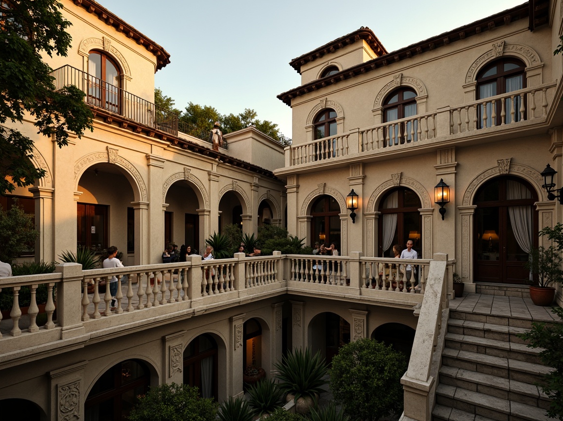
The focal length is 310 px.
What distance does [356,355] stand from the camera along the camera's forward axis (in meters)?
6.60

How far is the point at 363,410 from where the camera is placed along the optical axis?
5947mm

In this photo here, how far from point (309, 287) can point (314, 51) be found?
1143 cm

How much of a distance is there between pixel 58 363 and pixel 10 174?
3664mm

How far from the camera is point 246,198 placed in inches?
651

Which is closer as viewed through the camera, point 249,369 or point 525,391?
point 525,391

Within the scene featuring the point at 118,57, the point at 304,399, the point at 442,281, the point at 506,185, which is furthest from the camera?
the point at 118,57

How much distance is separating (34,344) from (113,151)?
7.08 meters

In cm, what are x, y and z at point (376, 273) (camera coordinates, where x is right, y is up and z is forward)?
(300, -200, 971)

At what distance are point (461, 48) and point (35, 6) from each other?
12.2 m

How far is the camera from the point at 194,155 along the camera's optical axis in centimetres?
1363

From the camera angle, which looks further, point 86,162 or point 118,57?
point 118,57

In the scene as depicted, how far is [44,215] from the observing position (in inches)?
344

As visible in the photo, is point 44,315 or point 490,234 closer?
point 44,315

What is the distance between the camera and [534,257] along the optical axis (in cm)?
758

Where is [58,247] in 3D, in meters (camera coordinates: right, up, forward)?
(-6.49, -1.08, 8.95)

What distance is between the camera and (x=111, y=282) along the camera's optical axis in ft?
23.5

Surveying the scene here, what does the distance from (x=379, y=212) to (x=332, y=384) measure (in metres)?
7.28

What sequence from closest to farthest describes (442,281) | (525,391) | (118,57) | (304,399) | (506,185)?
(525,391) < (442,281) < (304,399) < (506,185) < (118,57)

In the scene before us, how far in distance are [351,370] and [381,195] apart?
7.50 meters

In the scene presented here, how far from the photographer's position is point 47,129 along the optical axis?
18.7 ft

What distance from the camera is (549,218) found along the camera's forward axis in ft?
28.3

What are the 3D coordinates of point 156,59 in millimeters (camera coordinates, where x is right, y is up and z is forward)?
(-5646, 6811, 13828)
